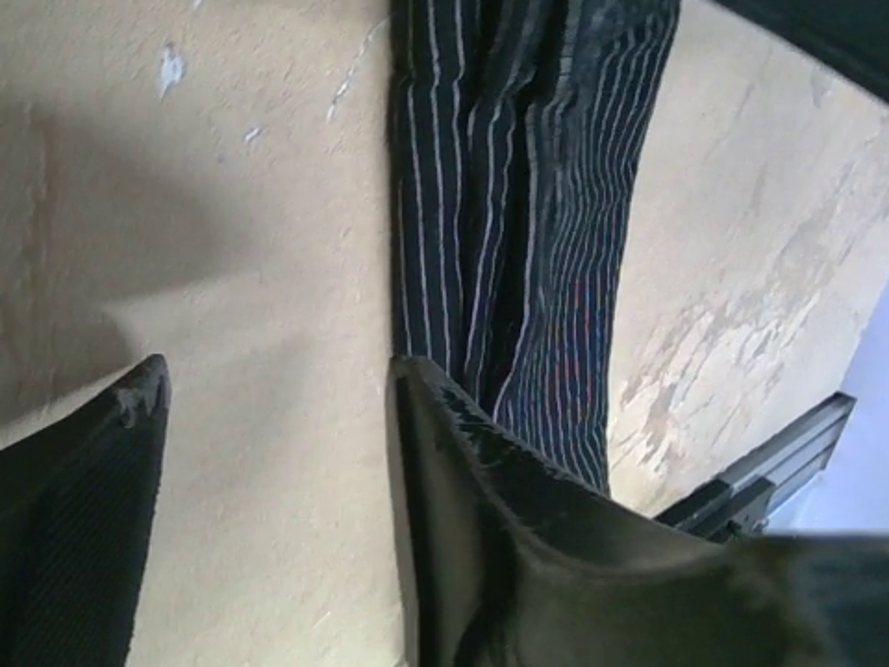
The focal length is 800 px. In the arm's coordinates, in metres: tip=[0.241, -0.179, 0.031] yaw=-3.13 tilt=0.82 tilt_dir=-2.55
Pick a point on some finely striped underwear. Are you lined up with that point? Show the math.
Finely striped underwear: pixel (534, 17)
Where the gripper would land if lowered vertically: (216, 322)
Offset right in the image: about 0.075 m
Offset up in the image: about 0.057 m
Image right, in the arm's axes = (cos(yaw), sin(yaw)) = (cos(-3.13), sin(-3.13)) = (-1.000, -0.012)
Image up, in the arm's axes = (-sin(yaw), cos(yaw)) = (0.012, -1.000)
Move = offset right * image right + offset up * image up = 0.075 * (-1.000, -0.012) + 0.057 * (0.012, -1.000) = (-0.074, -0.058) m
New position = tip + move = (0.241, -0.179) + (-0.074, -0.058) = (0.167, -0.237) m
Length of the move = sqrt((-0.074)^2 + (-0.058)^2) = 0.094 m
Lined up (within 0.02 m)? 0.094 >= 0.02, so no
